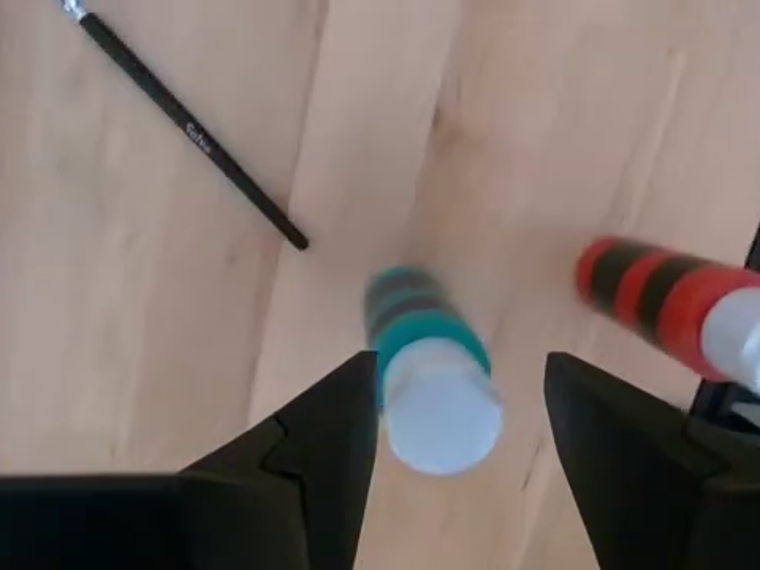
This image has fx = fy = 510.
[request] Which side of the image centre has room free of the red bottle at pixel [700, 309], left or right?
[reply] left
[request] Tapping the teal bottle at pixel [423, 372] on its right side as the camera sees it: will that move the teal bottle at pixel [423, 372] away from the red bottle at pixel [700, 309]?
[reply] yes
